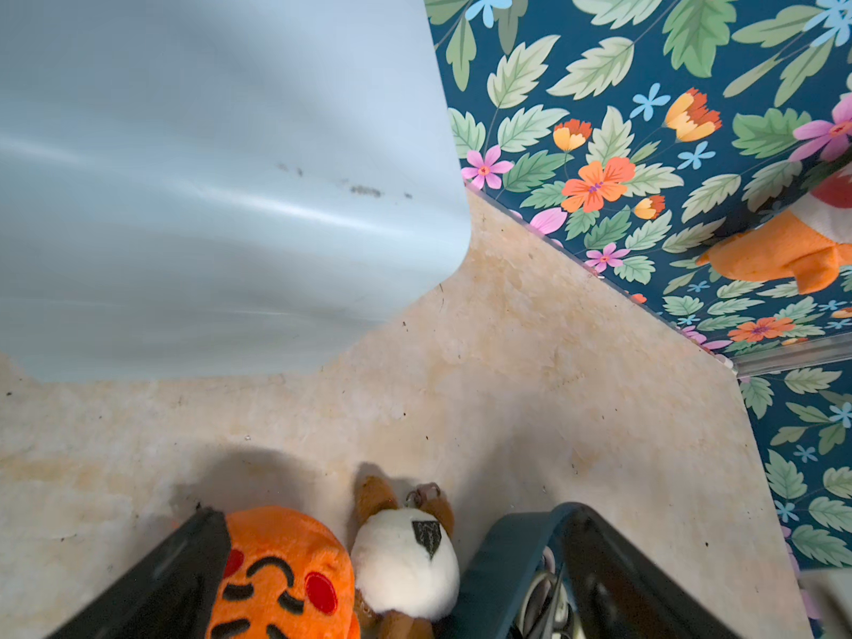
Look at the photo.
Along the tool axis, the brown-and-white plush seen at (402, 553) sits beyond the tool tip by 6.3 centimeters.
Pointing the fingers straight at the brown-and-white plush seen at (402, 553) calls for a shift of 0.0 centimeters to the right and 11.4 centimeters down.
